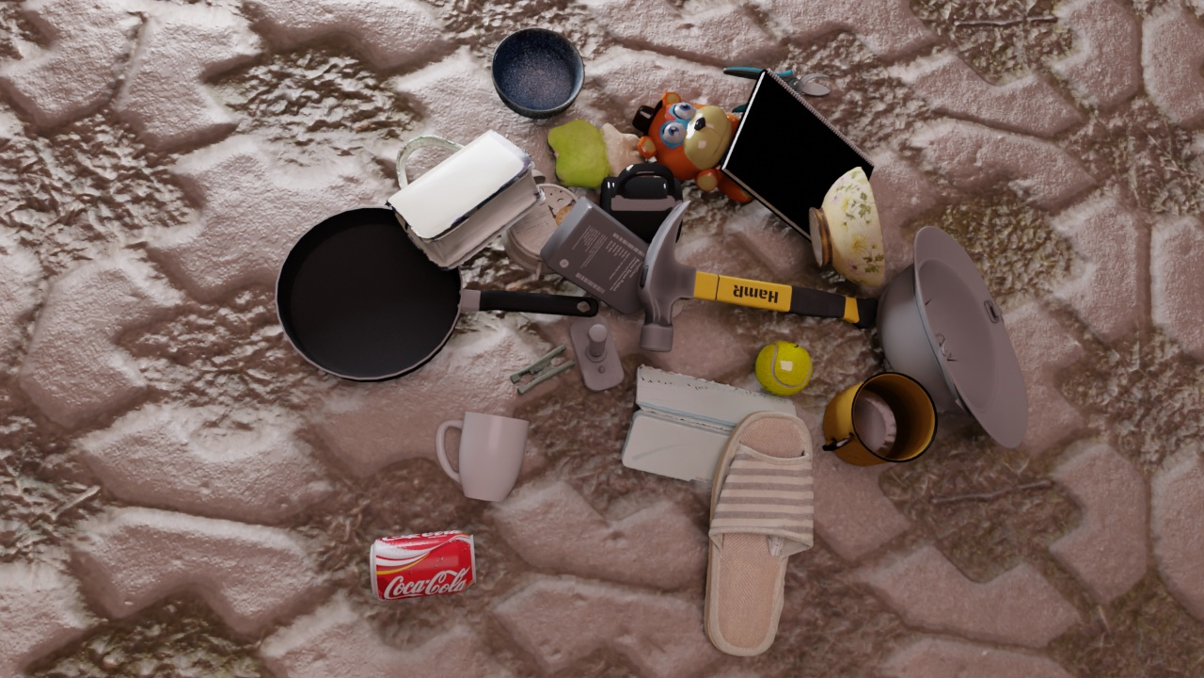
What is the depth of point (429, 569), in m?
0.872
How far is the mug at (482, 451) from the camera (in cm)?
94.5
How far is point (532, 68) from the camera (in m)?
1.034
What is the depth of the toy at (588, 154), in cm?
106.2
